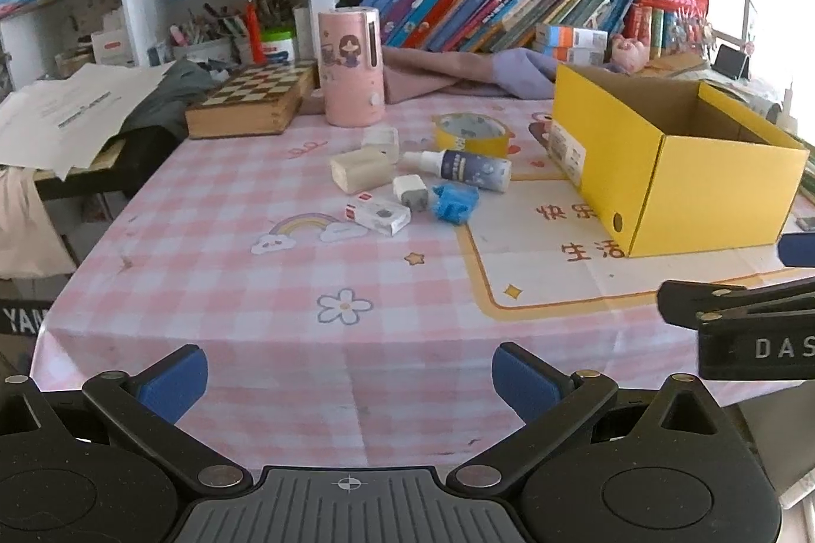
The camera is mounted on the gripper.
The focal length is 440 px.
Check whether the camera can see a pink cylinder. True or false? True
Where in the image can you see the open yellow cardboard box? x=703, y=195
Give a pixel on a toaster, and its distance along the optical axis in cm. The camera can't see the toaster from here.
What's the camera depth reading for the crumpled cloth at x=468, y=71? 67.3 cm
